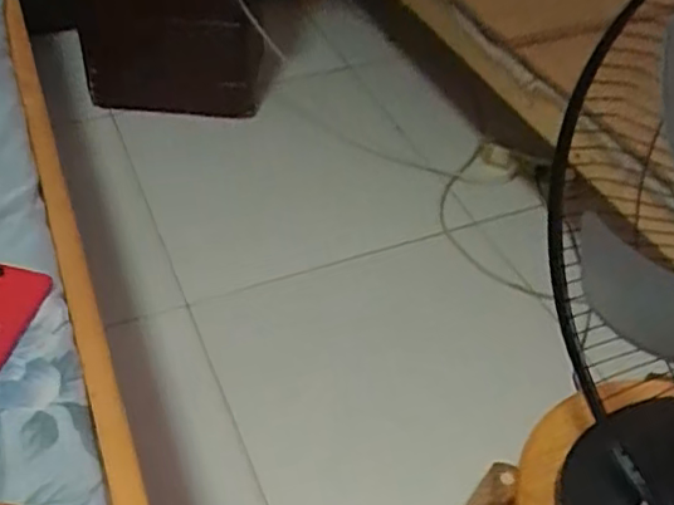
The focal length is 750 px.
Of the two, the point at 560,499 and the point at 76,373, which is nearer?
the point at 560,499

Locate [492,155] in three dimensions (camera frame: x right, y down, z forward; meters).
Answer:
(0.326, -0.205, 1.598)

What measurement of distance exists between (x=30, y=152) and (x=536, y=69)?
2.526ft

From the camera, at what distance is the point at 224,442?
56.97 inches

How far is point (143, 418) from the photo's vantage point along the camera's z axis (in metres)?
1.468

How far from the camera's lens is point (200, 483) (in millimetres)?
1491

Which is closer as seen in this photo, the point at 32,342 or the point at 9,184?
the point at 32,342

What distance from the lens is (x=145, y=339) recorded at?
1364mm

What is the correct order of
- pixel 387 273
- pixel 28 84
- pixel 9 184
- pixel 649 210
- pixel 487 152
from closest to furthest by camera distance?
1. pixel 649 210
2. pixel 9 184
3. pixel 28 84
4. pixel 387 273
5. pixel 487 152

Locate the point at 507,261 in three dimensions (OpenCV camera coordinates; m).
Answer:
(0.346, 0.019, 1.547)

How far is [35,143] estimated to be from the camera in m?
1.031

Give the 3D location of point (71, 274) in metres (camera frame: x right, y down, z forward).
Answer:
(-0.345, 0.029, 0.965)

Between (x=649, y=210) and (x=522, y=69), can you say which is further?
(x=522, y=69)

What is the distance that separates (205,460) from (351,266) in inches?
18.81

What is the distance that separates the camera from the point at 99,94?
186.2 centimetres

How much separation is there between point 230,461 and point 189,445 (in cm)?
8.7

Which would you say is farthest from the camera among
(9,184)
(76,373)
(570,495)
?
(9,184)

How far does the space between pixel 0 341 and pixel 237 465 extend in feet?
2.608

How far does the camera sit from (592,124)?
1.757ft

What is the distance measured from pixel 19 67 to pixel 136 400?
666 millimetres

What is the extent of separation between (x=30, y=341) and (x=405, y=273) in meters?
0.794

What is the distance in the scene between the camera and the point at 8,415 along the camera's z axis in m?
0.702

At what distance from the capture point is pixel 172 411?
1.434 meters
